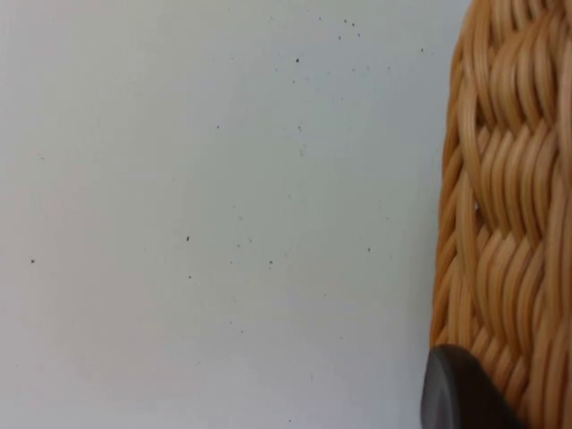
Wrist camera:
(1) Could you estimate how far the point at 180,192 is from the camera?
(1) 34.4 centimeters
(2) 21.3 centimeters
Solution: (2)
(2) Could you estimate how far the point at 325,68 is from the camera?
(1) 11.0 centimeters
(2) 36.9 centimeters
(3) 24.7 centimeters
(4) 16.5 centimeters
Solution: (3)
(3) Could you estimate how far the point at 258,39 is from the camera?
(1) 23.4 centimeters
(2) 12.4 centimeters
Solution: (1)
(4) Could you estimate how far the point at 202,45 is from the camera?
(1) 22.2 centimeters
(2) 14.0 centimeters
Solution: (1)
